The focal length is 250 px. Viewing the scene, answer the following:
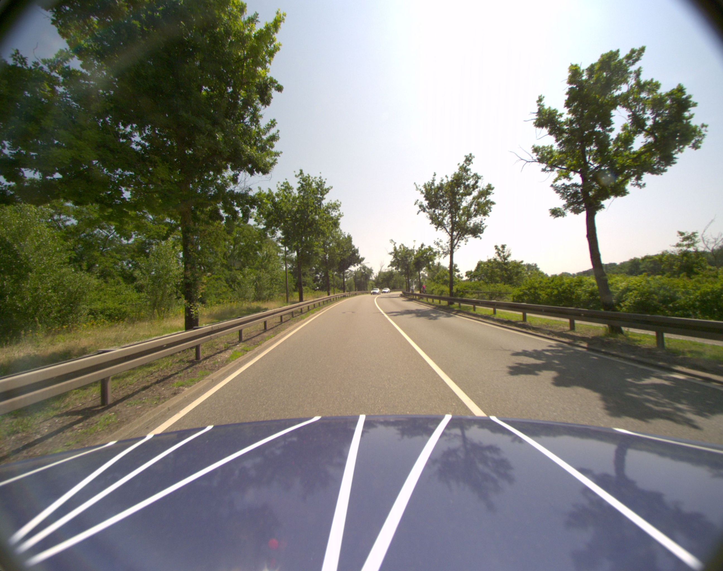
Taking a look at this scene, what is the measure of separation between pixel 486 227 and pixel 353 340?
13.0m

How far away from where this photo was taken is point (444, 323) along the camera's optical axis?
11051mm

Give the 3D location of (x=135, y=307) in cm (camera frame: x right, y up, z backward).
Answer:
(-1279, -107, -1430)

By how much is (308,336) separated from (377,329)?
107 inches

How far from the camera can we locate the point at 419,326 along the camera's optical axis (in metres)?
10.7

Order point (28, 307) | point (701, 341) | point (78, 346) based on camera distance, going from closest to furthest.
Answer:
point (701, 341) < point (78, 346) < point (28, 307)

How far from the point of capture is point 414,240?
38593 mm

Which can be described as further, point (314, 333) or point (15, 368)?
point (314, 333)

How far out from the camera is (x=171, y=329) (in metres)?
10.6

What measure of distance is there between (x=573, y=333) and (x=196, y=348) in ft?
30.1

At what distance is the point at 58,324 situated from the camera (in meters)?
11.3

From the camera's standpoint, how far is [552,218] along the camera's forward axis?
22.9 feet

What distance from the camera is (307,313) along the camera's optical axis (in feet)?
51.5

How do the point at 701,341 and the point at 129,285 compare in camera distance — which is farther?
the point at 129,285

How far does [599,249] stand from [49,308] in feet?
59.1

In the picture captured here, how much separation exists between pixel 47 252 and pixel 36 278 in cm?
103

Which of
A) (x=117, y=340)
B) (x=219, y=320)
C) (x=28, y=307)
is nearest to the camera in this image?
(x=117, y=340)

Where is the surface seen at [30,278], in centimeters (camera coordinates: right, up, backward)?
(-1155, 34, -882)

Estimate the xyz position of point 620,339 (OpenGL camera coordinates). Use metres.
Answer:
(6.39, -1.26, -6.29)

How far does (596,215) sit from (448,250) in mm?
11728

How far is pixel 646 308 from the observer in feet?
27.7

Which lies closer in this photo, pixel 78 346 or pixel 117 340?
pixel 78 346

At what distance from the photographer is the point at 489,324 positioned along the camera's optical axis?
10.1 m
